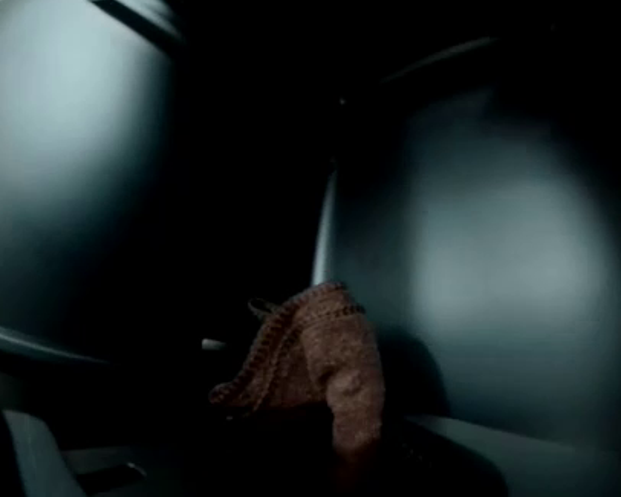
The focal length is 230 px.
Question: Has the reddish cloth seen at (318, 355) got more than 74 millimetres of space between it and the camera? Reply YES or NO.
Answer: YES

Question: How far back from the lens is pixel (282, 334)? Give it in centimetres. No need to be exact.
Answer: about 10 centimetres

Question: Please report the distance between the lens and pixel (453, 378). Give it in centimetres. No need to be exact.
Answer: about 9 centimetres

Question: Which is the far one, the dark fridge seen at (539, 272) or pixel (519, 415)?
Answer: the dark fridge seen at (539, 272)

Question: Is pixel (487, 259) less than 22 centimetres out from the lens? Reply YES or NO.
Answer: YES

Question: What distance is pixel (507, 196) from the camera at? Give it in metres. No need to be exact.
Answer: about 0.11 metres

